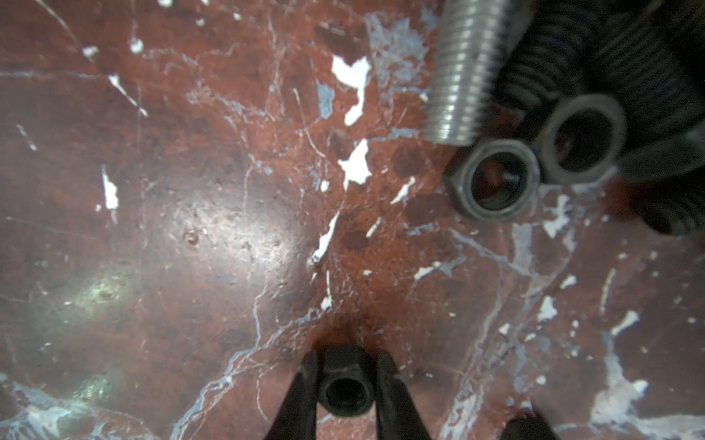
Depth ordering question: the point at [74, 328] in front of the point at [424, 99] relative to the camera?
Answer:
No.
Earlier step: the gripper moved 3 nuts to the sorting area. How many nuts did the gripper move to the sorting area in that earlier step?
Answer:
The gripper moved 3 nuts to the sorting area.
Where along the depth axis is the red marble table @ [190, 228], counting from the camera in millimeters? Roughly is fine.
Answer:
86
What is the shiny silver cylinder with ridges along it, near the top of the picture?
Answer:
A threaded bolt or rod
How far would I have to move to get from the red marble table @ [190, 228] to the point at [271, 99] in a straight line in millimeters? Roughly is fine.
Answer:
49
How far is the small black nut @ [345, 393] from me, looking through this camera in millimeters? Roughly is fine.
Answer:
92
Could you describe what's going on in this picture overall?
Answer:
A gripper at the bottom edge has its dark fingers on either side of a dark nut, above a reddish-brown marbled surface with white and grey veins. More nuts and threaded metal pieces are clustered at the upper right. Light reflects off the glossy surface on the left.
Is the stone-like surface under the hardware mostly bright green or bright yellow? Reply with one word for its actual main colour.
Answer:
Reddish-brown
